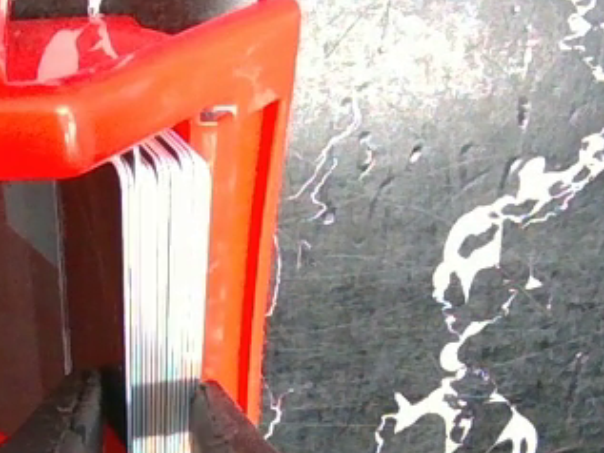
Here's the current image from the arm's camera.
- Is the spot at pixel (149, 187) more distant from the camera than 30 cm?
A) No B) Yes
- A)
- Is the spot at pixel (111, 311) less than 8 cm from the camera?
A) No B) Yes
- A)
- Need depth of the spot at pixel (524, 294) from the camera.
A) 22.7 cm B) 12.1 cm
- A)
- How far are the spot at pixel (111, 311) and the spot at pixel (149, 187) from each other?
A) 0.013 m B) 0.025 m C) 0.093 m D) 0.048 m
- B)
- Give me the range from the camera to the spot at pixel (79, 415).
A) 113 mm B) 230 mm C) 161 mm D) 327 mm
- A)
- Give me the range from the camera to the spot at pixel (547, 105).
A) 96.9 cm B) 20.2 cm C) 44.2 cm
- B)
